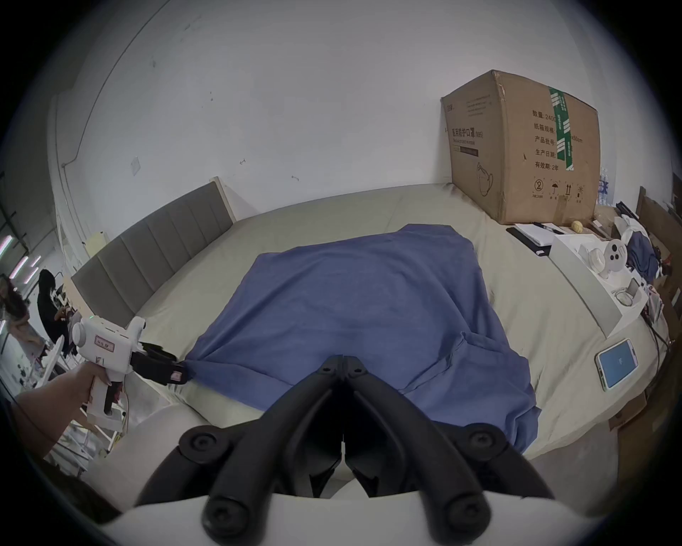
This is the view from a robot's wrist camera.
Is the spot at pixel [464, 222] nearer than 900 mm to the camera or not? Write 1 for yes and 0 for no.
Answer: 1
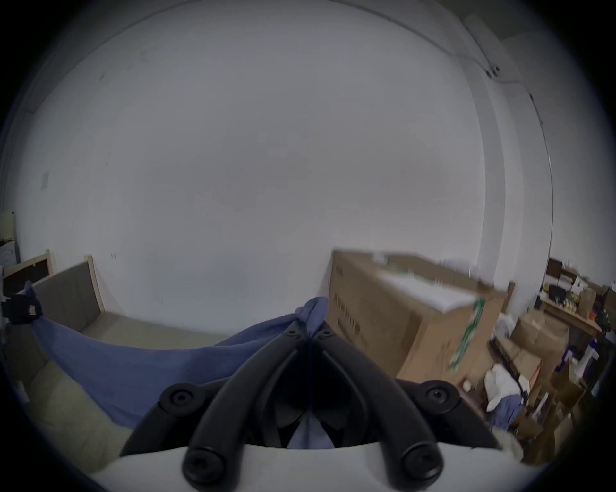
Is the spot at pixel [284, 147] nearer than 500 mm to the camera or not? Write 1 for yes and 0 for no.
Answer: 0
